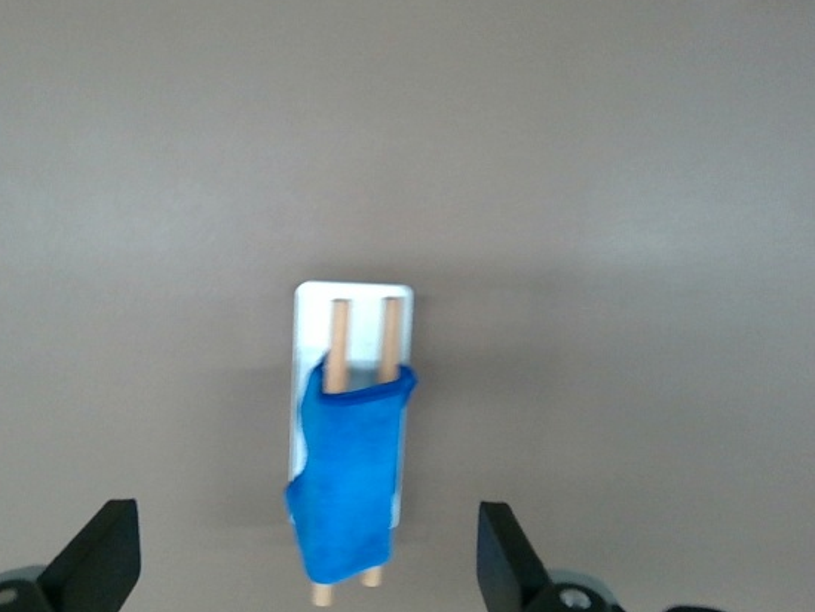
> Work out how far the gripper fingertips are from the cloth near (342, 492). Answer in cm. Just the number.
27.8
